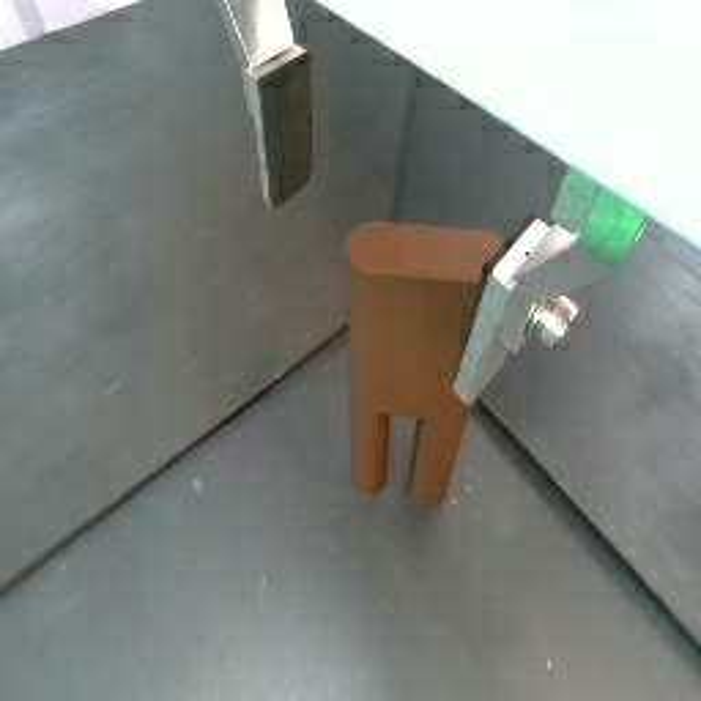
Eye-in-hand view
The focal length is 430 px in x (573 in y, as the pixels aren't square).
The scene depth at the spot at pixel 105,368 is 27 centimeters.
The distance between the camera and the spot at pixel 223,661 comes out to 24 centimeters.
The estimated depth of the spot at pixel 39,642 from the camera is 25 centimeters.
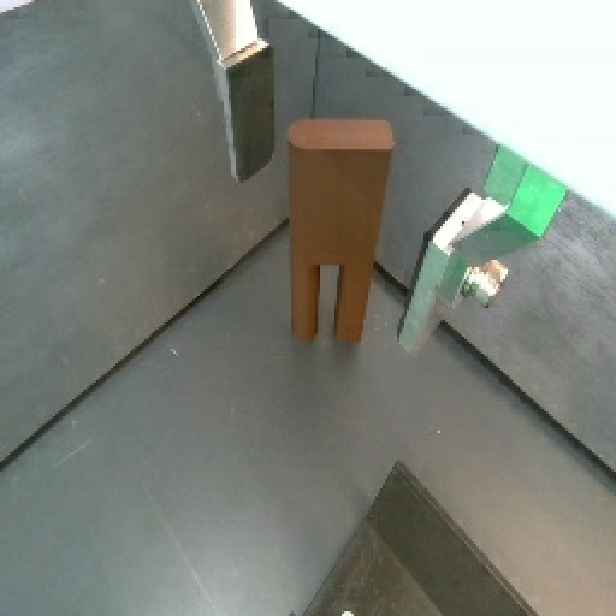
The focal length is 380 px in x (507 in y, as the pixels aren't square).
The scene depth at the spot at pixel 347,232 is 26 centimeters.
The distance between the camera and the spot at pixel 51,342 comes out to 29 centimeters.
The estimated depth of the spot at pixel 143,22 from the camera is 32 centimeters.
